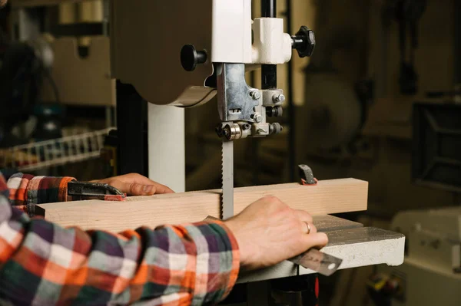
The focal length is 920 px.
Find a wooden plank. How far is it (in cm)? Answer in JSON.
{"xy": [207, 204], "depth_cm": 150.7}
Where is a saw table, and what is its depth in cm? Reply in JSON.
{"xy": [343, 248], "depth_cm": 137.8}
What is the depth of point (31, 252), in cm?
118.8
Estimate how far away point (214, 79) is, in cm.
141.6
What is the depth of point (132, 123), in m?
1.766
